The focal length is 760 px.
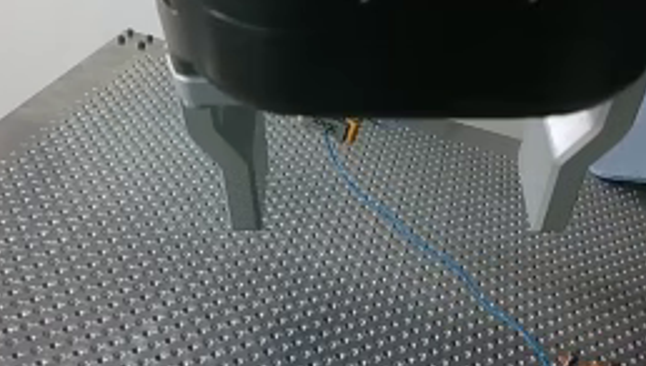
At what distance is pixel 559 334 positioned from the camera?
0.743 metres

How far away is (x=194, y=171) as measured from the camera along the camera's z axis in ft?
2.827

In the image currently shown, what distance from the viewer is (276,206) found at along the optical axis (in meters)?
0.832

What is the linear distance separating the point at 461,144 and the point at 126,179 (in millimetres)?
463

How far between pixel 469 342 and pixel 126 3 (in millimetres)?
1198

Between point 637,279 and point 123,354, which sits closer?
point 123,354

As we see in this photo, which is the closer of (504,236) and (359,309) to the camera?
(359,309)

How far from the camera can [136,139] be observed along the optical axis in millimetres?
895

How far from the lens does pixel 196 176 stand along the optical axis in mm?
853

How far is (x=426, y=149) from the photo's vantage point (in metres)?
1.017

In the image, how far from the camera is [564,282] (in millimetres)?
818

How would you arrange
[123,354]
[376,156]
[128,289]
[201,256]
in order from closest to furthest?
1. [123,354]
2. [128,289]
3. [201,256]
4. [376,156]

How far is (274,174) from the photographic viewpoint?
88.7 cm

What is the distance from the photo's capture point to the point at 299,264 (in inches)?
29.78

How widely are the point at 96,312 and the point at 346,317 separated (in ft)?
0.725

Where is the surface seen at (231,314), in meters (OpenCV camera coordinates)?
(-0.081, 0.117, 0.679)

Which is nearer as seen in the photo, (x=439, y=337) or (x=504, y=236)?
(x=439, y=337)

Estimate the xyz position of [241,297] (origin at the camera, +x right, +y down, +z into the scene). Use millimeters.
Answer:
(-75, 105, 701)

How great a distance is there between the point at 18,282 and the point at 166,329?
13.6cm

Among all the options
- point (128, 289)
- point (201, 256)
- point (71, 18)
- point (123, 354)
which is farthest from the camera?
point (71, 18)

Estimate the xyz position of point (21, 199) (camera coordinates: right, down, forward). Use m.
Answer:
(-0.297, 0.016, 0.759)

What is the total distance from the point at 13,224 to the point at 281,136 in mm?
352

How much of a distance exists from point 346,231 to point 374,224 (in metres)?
0.039
